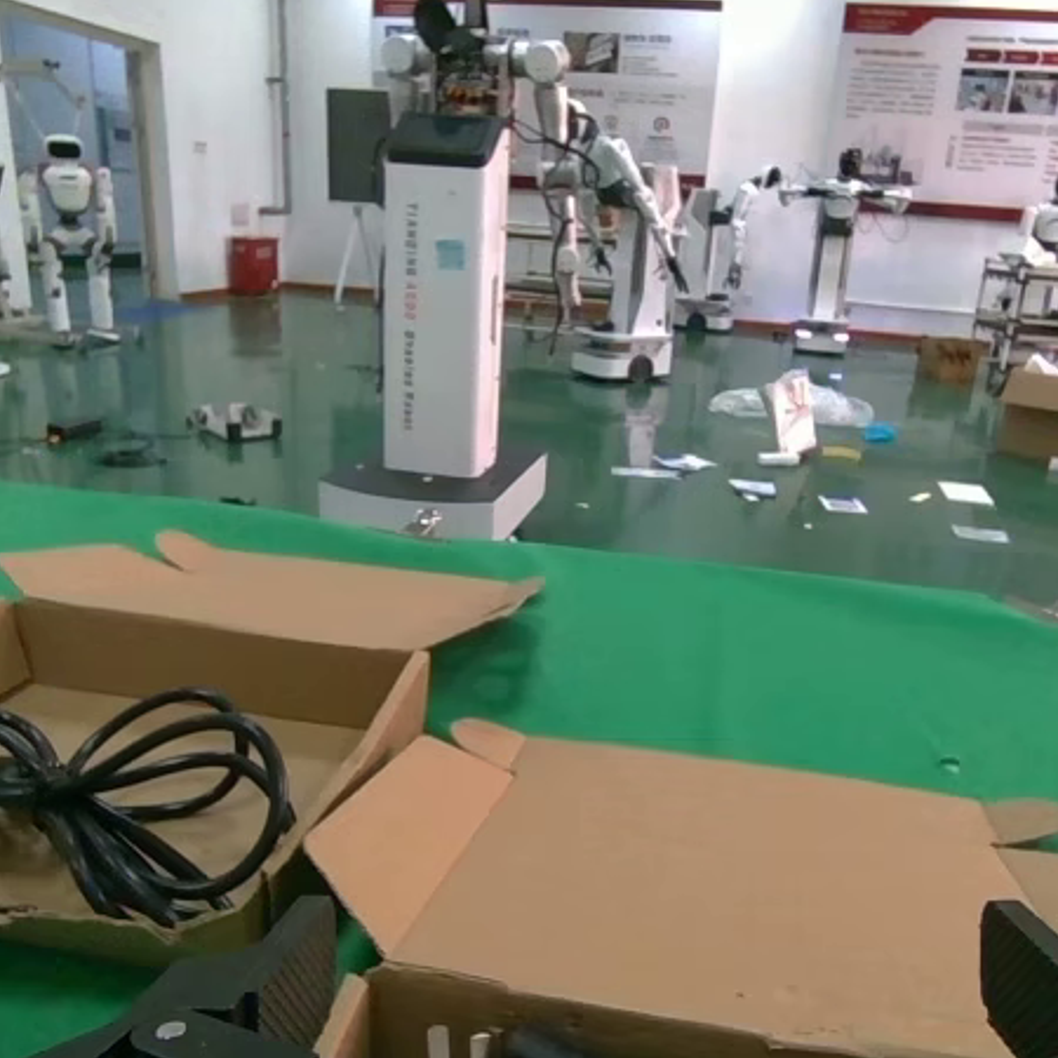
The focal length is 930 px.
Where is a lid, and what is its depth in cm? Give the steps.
Position in the image: (292, 598)
Endpoints: (1, 554), (495, 619)
Apparent size = √((495 − 1)² + (619 − 554)²) = 498 px
Actual size ≈ 31.1 cm
Distance = focal length × actual size ÷ apparent size = 930 × 31.1 ÷ 498 = 58.1 cm
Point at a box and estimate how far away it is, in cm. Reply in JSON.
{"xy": [313, 645], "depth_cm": 50.7}
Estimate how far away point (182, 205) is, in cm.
636.5
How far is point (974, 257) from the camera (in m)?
6.38
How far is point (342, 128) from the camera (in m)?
6.34
